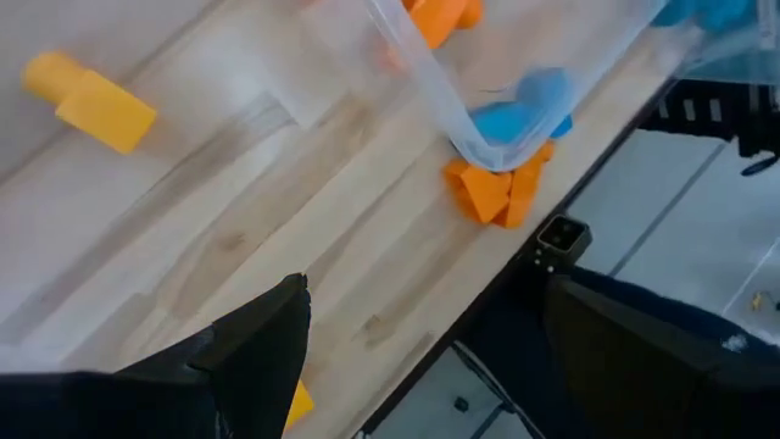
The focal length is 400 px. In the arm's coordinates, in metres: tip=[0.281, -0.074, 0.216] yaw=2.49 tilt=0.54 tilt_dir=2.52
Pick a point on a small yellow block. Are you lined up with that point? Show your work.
Small yellow block: at (99, 109)
Where the gripper would land: (251, 165)
Error right in the picture ≈ -0.082 m
Error up in the picture ≈ 0.045 m
Picture right, in the arm's axes = (cos(yaw), sin(yaw)) = (cos(2.49), sin(2.49)) = (-0.795, 0.606)
Picture up, in the arm's axes = (-sin(yaw), cos(yaw)) = (-0.606, -0.795)
Move = error right × picture right + error up × picture up = -0.082 × (-0.795, 0.606) + 0.045 × (-0.606, -0.795) = (0.038, -0.085) m
New position = tip + move = (0.281, -0.074) + (0.038, -0.085) = (0.319, -0.159) m
Distance to move = √(0.038² + (-0.085)²) = 0.093 m
Lined up (within 0.02 m)? 0.093 ≥ 0.02, so no
